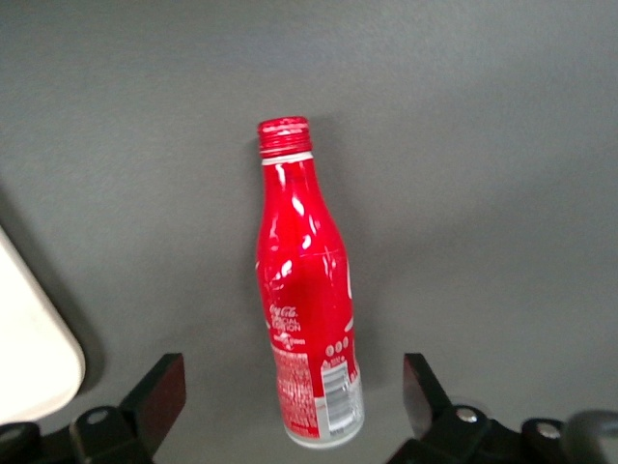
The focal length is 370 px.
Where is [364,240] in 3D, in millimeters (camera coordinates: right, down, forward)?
(32, 5, 236)

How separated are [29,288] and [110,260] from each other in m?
0.052

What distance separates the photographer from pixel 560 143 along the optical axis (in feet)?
0.753

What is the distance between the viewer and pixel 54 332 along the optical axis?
0.769 ft

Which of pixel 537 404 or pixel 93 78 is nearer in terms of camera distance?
pixel 93 78

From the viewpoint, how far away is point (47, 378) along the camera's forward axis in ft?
0.792

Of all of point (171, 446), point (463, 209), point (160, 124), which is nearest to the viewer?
point (160, 124)

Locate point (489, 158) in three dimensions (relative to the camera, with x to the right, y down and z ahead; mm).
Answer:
(109, -46, 229)

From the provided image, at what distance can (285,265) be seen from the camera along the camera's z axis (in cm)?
19.2

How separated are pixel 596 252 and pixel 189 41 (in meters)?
0.288

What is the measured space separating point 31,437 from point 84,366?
0.581 feet

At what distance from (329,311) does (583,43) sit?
216 mm

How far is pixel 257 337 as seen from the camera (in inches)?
9.75

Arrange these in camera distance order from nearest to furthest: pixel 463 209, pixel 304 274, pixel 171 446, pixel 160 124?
1. pixel 304 274
2. pixel 160 124
3. pixel 463 209
4. pixel 171 446

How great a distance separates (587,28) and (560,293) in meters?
0.165

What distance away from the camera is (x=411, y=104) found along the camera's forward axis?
0.219m

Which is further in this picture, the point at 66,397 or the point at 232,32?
the point at 66,397

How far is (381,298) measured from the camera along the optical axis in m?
0.246

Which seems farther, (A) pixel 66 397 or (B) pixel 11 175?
(A) pixel 66 397

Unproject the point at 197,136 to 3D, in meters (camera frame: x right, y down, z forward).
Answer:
(-0.068, -0.056, 0.216)

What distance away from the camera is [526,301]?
0.253 m

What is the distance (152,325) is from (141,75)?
0.500ft

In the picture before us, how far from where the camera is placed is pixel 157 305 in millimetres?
238
